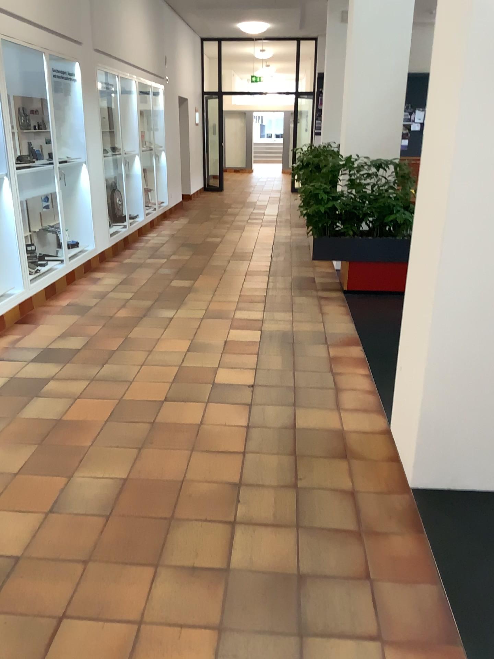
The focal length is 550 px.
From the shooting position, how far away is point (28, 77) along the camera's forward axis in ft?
14.5

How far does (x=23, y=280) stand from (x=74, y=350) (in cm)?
107

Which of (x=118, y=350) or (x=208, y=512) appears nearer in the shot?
(x=208, y=512)

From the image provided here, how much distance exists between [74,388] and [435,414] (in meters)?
2.12

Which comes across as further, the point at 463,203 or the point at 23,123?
the point at 23,123

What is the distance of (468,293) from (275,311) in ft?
9.18

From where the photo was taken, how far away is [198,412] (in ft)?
10.1

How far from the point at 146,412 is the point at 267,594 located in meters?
1.43

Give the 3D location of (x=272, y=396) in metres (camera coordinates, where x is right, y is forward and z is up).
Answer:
(0.16, 3.28, -0.44)

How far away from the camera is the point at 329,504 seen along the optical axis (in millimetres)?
2320

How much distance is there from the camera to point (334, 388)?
341 cm

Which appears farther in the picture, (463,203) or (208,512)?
(208,512)

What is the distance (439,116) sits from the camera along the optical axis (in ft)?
6.94

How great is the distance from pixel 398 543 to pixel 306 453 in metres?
0.68

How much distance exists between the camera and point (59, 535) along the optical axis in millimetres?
2111

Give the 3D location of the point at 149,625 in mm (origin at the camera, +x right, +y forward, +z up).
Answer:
(-305, 1726, -956)

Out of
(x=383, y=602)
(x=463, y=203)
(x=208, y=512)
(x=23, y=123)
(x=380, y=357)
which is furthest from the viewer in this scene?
(x=23, y=123)

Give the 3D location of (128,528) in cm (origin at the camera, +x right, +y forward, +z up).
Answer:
(-46, 216, -81)

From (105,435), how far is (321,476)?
44.2 inches

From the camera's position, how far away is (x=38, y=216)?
4.77 metres

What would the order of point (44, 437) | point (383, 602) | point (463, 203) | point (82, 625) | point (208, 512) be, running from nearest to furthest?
point (82, 625) < point (383, 602) < point (463, 203) < point (208, 512) < point (44, 437)

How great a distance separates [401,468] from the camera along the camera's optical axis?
2.50 meters

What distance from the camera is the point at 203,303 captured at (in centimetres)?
497
